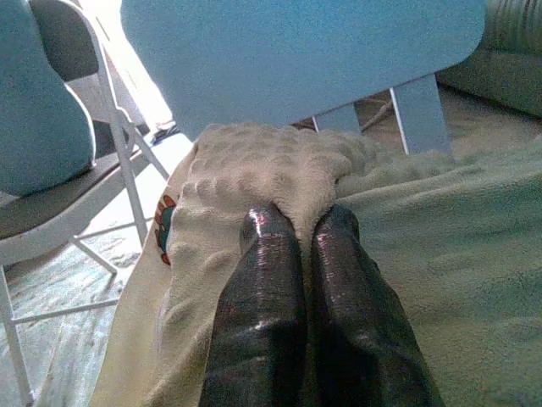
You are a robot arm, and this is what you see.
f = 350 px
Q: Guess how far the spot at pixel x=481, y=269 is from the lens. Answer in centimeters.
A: 9.3 cm from the camera.
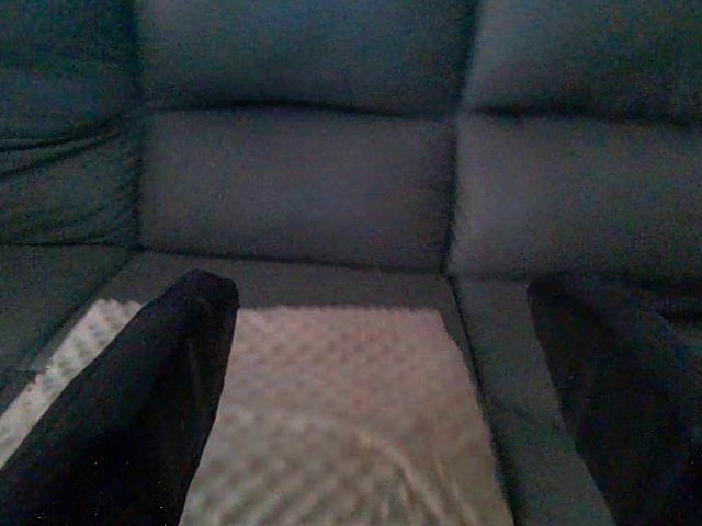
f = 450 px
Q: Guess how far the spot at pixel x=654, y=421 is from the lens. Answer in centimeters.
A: 6.3 cm from the camera.
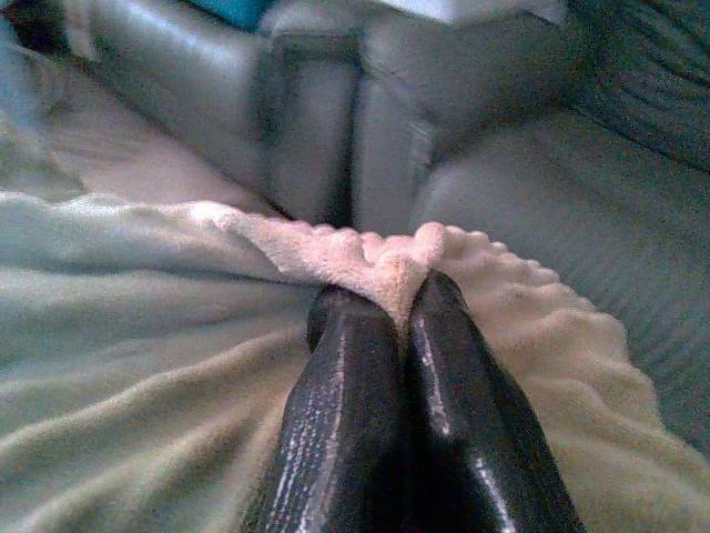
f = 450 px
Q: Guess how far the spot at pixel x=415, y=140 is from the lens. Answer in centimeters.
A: 72.6 cm from the camera.
